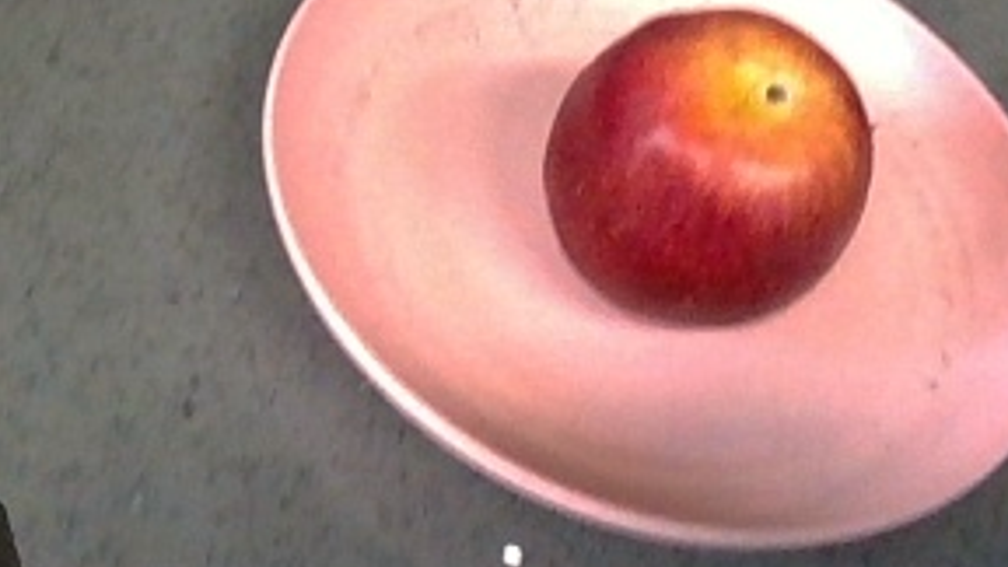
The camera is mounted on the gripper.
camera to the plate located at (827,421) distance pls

around 35.8 centimetres

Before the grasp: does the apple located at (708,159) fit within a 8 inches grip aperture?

yes

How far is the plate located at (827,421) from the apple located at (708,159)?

around 8.2 centimetres

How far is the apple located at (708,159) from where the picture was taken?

around 32.3 centimetres

